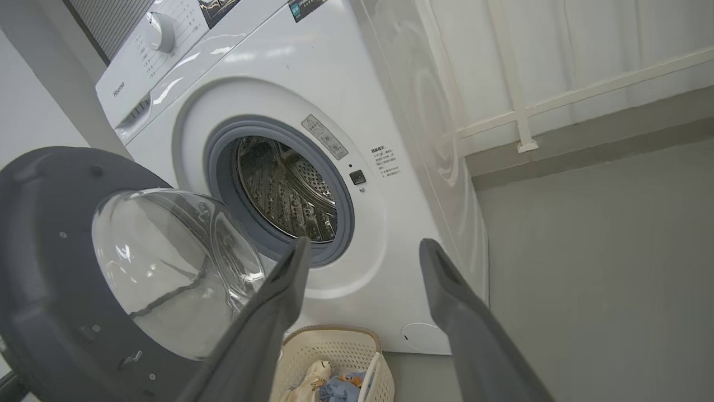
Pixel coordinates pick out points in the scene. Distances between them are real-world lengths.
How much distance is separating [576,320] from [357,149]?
55.0cm

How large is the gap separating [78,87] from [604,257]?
2.279 meters

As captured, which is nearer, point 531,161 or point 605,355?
point 605,355

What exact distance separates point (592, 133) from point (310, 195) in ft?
3.271

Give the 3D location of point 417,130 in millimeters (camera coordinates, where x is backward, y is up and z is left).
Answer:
(-424, 108, -93)

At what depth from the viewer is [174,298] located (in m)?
0.321

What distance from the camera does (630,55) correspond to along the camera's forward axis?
32.46 inches

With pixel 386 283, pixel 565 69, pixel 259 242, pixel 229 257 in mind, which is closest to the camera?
pixel 229 257

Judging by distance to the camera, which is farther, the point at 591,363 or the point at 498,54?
the point at 498,54

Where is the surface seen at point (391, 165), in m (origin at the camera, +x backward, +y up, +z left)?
(-0.383, 0.050, -0.048)

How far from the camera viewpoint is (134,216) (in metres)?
0.326

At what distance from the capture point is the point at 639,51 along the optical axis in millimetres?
798

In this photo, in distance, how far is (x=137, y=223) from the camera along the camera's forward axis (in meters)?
0.325

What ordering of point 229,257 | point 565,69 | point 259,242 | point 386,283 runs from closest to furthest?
point 229,257 → point 386,283 → point 259,242 → point 565,69

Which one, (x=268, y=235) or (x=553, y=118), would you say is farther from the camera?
(x=553, y=118)

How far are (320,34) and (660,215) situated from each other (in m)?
0.878

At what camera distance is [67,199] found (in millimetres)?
281

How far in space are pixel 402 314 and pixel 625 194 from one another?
29.16 inches

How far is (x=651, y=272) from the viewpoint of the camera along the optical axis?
0.531 meters

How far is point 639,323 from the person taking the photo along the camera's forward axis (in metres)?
0.466

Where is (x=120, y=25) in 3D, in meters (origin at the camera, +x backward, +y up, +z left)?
(-1.365, 0.934, 1.260)

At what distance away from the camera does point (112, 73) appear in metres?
0.503

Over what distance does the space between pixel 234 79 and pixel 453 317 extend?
0.449 m
